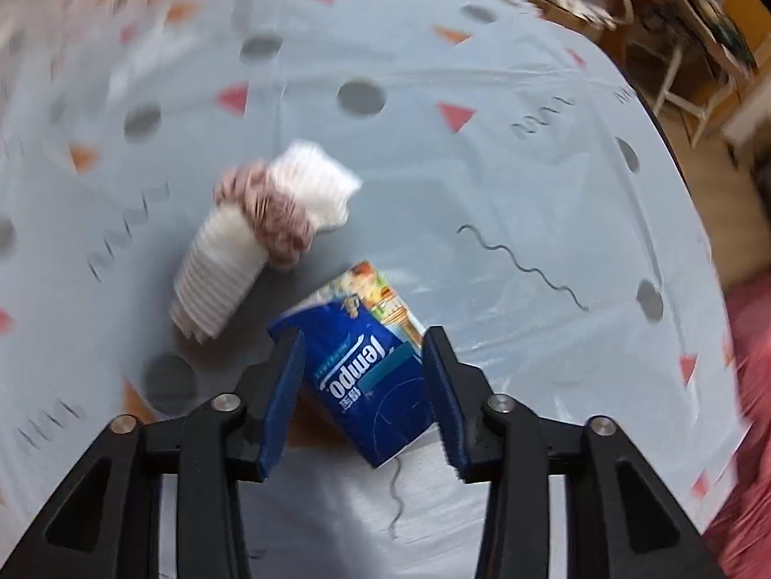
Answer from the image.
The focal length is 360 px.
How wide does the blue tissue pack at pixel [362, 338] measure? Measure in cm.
5.2 cm
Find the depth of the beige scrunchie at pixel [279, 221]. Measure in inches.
5.8 in
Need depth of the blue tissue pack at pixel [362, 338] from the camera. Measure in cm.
14.0 cm
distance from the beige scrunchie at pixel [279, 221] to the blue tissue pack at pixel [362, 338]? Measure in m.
0.060 m
